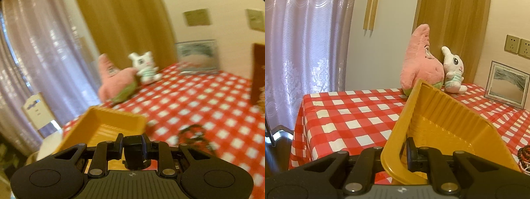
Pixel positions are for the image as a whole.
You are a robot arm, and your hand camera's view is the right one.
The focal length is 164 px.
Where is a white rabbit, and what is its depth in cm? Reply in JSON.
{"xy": [453, 71], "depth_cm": 62.3}
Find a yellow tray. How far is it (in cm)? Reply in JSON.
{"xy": [450, 128], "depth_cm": 34.6}
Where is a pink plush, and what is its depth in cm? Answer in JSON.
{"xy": [421, 60], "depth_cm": 49.6}
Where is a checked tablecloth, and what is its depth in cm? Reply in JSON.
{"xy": [354, 119], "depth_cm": 35.4}
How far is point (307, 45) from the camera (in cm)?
105.9
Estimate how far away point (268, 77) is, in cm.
93.7
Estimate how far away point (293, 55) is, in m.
1.007
